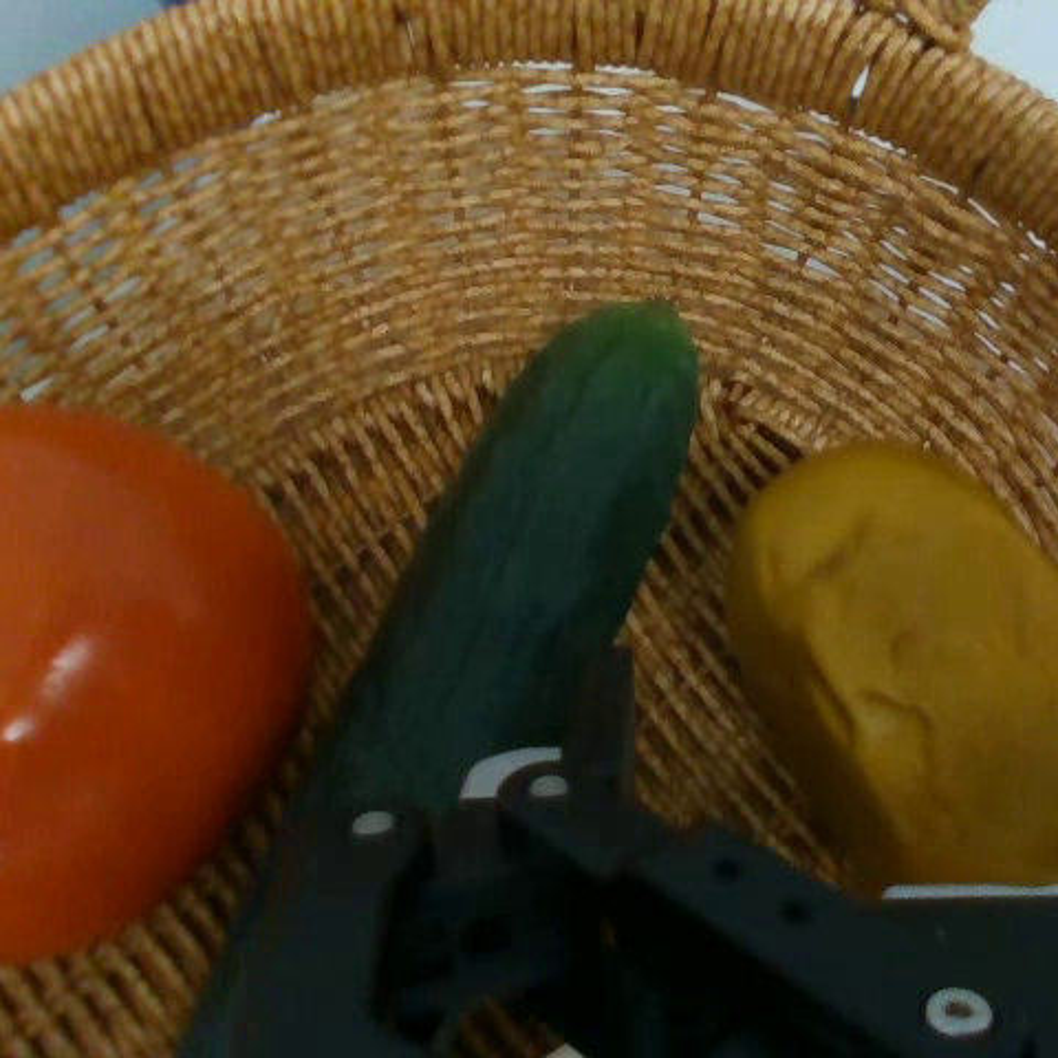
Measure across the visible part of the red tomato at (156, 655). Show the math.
Actual size ≈ 7.4 cm
Edges: (156, 437), (156, 902)
Size in the image = 902 - 437 = 465 px
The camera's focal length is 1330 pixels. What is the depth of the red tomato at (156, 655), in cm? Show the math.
Depth = focal length × actual size / size in the image = 1330 × 7.4 / 465 = 21.2 cm
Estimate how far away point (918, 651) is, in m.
0.199
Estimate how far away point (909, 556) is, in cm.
20.5
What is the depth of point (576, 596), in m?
0.226
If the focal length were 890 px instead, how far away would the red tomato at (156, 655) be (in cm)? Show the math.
Depth = focal length × actual size / size in the image = 890 × 7.4 / 465 = 14.2 cm
